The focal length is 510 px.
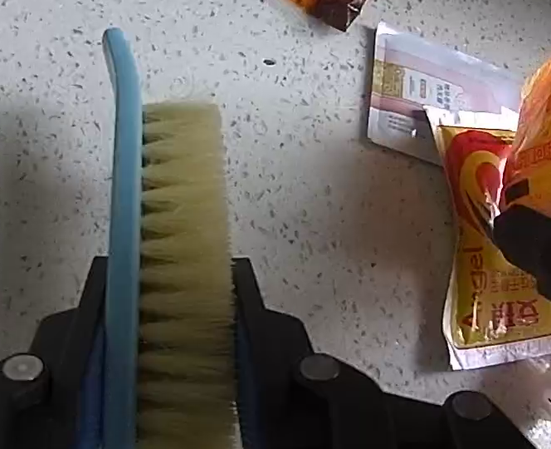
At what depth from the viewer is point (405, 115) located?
19.0 centimetres

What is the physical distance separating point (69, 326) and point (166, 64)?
11.9 centimetres

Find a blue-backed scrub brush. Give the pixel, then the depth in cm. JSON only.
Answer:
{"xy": [169, 270], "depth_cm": 9.4}

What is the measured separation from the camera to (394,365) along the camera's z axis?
0.542 ft

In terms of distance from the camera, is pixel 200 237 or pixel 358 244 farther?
pixel 358 244

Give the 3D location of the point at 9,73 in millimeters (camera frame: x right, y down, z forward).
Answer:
(-94, -52, 156)

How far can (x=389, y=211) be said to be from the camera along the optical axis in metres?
0.179

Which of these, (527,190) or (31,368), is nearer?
(31,368)

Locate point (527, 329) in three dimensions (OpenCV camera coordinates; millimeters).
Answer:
(100, 44, 179)

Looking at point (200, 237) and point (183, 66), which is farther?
point (183, 66)

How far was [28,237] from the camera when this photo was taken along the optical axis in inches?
5.73

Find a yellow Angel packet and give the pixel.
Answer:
(489,245)

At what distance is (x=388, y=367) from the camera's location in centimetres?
16.5

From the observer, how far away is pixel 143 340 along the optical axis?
88 millimetres

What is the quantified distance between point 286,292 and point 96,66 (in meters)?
0.103

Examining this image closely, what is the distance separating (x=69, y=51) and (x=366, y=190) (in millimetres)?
119

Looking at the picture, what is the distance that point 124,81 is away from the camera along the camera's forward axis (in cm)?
10.7

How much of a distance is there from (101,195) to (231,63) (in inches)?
2.71

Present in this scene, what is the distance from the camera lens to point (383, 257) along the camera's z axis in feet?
0.572
